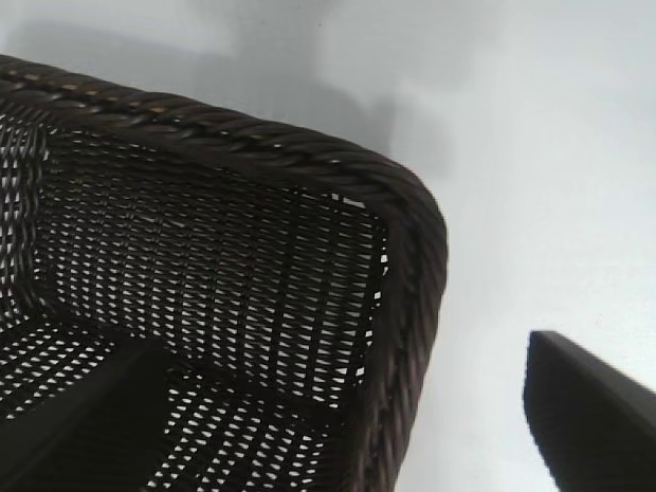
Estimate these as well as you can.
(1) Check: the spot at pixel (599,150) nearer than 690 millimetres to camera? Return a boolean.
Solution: True
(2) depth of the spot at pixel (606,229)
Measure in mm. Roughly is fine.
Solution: Approximately 306 millimetres
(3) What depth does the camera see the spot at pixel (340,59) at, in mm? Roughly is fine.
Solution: Approximately 314 millimetres
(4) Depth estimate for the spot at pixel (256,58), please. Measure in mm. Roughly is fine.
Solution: Approximately 325 millimetres
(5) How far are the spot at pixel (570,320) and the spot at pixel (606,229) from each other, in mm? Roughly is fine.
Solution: Approximately 56 millimetres
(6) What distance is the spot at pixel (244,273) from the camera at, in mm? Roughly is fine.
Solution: Approximately 321 millimetres
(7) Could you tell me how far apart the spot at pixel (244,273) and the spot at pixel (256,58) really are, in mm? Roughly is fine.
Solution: Approximately 129 millimetres
